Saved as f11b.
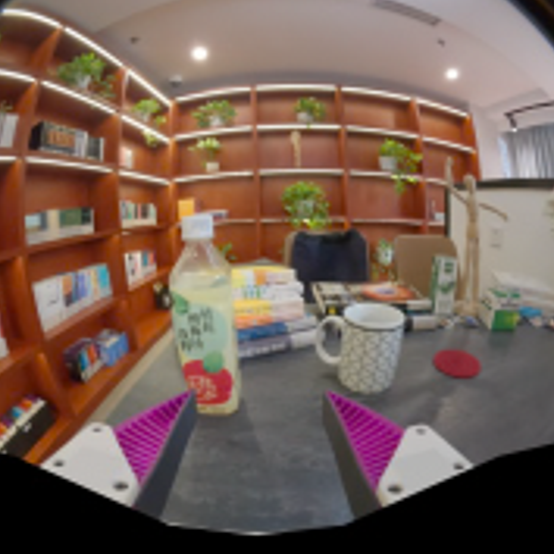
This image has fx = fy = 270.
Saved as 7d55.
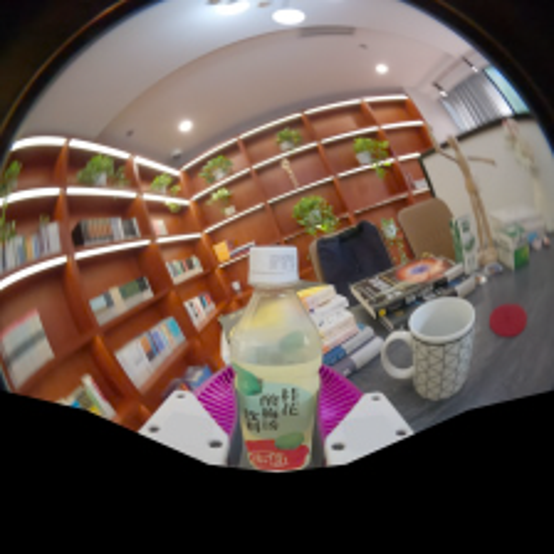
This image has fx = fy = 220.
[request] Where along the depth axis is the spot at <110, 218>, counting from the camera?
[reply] 1167 millimeters
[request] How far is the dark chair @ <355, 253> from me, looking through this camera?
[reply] 911 millimeters
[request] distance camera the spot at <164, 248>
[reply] 1883 millimeters
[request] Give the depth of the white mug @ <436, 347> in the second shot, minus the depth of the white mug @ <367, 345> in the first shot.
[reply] -141 millimeters
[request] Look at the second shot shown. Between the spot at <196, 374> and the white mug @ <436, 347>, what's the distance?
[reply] 1833 millimeters
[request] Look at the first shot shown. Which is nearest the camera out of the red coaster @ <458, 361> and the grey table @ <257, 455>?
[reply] the grey table
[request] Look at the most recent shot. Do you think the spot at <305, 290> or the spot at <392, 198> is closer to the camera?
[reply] the spot at <305, 290>
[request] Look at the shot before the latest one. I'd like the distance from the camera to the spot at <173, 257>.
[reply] 2516 millimeters
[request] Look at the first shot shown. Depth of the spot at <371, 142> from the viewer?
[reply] 2225 millimeters
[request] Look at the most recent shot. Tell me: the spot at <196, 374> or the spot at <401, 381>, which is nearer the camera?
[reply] the spot at <401, 381>
